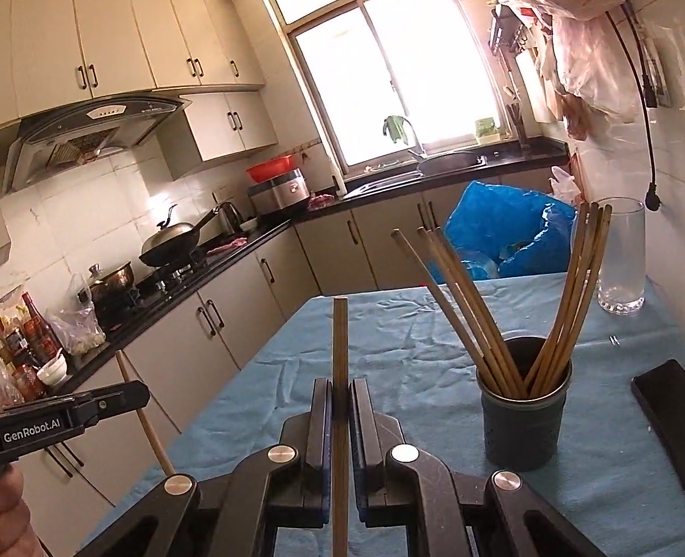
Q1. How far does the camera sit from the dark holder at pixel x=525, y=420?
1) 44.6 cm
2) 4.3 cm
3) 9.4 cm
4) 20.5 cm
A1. 4

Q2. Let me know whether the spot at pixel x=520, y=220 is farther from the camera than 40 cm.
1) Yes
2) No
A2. 1

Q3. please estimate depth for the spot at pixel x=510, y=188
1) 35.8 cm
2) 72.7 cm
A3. 2

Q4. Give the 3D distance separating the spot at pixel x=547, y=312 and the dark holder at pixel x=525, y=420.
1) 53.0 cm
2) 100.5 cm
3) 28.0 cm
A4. 3

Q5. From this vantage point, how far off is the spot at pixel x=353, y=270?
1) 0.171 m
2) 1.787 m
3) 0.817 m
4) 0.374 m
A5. 2

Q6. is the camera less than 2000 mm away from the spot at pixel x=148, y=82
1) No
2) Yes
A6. 2

